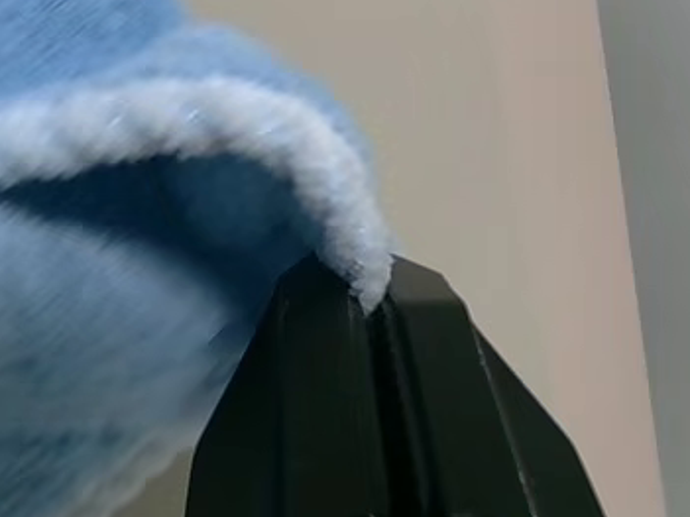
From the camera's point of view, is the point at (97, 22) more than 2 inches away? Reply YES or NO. YES.
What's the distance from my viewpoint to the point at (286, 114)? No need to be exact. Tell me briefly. About 3 inches.
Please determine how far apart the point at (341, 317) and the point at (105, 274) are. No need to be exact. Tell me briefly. It comes to 1 inch.
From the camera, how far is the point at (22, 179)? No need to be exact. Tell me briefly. 3 inches or so.
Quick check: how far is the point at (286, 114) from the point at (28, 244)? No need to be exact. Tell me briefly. Straight line: 1 inch.
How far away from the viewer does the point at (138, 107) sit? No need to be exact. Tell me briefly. About 3 inches.
